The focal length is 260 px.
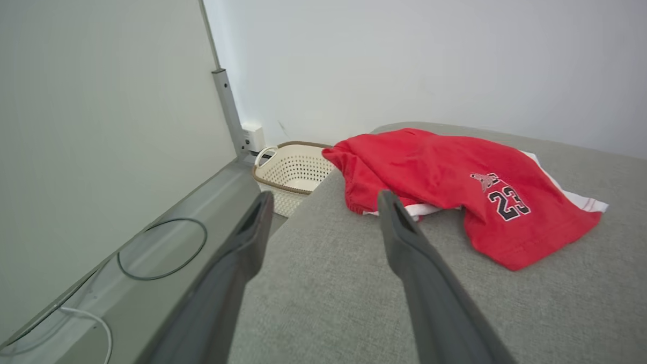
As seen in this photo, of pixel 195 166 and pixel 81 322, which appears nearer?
pixel 81 322

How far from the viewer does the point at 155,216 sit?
0.644 metres

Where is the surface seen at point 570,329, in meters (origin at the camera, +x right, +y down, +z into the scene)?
(0.165, 0.099, 0.159)

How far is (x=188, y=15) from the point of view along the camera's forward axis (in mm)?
644

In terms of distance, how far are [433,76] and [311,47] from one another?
303mm

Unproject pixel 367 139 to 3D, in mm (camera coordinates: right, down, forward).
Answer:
(52, -50, 311)

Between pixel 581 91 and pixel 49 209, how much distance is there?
1004mm

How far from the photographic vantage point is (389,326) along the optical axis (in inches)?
7.15

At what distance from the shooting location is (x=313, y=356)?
0.580 feet

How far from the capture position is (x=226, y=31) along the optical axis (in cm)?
74.4

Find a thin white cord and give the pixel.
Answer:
[110, 340]

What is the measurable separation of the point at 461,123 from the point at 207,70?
67.0 centimetres

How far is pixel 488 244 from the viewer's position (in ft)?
0.685

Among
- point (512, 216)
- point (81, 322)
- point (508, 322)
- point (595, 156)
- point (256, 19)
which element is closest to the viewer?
point (508, 322)

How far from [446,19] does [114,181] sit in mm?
764

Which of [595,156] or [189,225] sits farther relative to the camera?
[189,225]

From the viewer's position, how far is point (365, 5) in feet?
1.805

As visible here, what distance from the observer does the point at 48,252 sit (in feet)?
1.502
